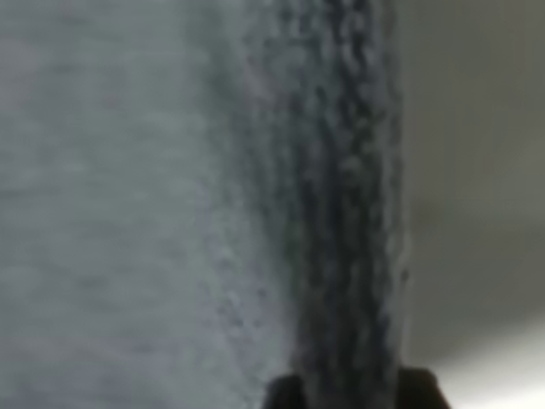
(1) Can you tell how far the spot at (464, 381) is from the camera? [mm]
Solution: around 196 mm
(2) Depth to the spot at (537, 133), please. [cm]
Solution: around 18.1 cm
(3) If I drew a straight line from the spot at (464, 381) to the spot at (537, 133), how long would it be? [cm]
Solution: around 4.8 cm
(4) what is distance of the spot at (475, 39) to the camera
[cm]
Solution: around 18.4 cm
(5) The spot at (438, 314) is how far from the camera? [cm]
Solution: around 19.7 cm
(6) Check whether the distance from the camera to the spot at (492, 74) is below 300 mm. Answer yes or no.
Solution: yes
